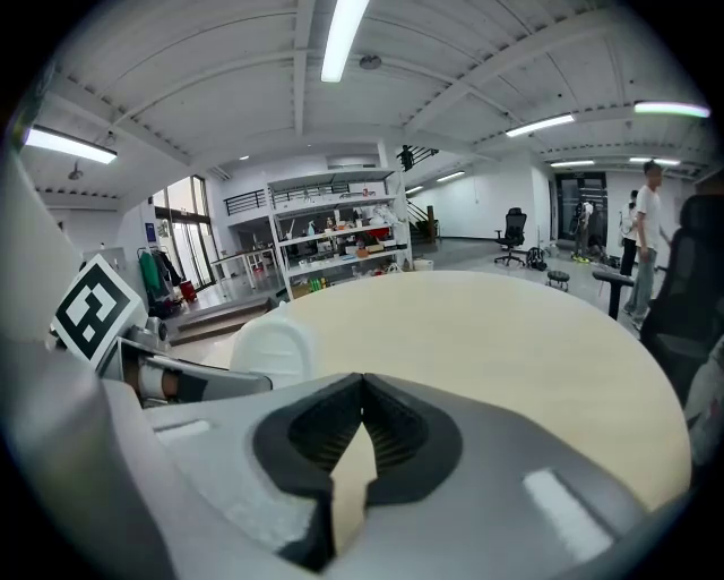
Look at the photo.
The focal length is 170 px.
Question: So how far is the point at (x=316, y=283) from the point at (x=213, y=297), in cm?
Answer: 280 centimetres.

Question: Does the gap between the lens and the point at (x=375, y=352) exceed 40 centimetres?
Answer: No.

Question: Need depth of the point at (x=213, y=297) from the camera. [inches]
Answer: 121 inches.

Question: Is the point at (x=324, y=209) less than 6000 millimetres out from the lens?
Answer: Yes.

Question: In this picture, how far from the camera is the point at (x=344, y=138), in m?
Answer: 2.26 metres.

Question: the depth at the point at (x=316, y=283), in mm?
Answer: 2377 millimetres.

